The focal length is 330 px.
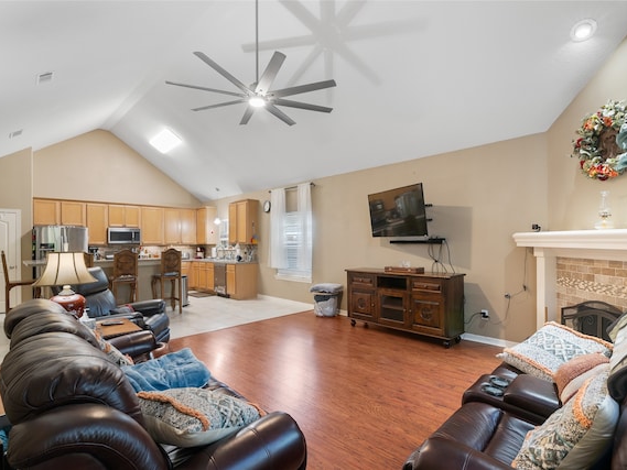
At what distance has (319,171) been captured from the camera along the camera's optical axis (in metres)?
6.16

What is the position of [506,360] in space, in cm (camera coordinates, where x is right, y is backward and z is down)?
(130, -215, 84)

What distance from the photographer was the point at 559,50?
2.99 metres

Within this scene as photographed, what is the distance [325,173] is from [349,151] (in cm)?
92

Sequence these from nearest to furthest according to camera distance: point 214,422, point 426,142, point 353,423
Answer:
1. point 214,422
2. point 353,423
3. point 426,142

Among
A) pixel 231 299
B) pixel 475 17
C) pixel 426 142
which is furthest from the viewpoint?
pixel 231 299

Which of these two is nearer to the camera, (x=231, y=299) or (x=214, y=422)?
(x=214, y=422)

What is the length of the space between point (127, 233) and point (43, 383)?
8429 millimetres

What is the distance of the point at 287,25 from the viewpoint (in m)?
3.52

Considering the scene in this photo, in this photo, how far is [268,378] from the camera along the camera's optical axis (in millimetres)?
3235

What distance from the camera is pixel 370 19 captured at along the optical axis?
319 cm

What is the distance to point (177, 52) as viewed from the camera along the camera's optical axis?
4345mm

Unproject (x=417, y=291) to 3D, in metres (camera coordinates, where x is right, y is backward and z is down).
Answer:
(1.37, -4.24, 0.74)

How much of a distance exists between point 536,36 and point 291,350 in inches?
162

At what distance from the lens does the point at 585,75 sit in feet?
10.3

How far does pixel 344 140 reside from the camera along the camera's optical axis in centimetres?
514

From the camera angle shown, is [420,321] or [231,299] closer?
[420,321]

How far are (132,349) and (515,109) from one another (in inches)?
178

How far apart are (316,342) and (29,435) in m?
3.68

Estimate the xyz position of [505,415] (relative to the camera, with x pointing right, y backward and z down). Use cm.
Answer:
(97, -161, 91)

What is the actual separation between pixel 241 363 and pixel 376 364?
4.83 feet

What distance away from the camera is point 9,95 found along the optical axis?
11.4 ft

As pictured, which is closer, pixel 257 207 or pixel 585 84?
pixel 585 84
